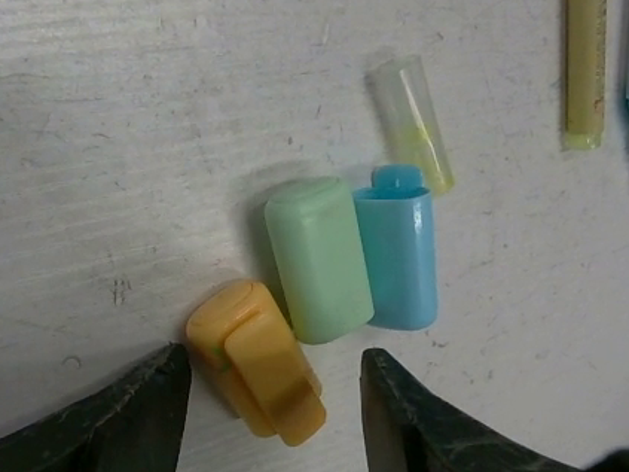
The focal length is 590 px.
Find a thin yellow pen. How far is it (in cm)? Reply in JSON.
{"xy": [586, 17], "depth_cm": 18.4}
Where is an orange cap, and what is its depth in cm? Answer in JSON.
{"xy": [238, 332], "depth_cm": 14.0}
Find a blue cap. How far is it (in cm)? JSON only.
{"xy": [394, 207], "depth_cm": 15.2}
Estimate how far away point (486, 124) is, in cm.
18.6
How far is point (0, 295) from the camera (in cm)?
12.7
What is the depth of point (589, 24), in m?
0.185
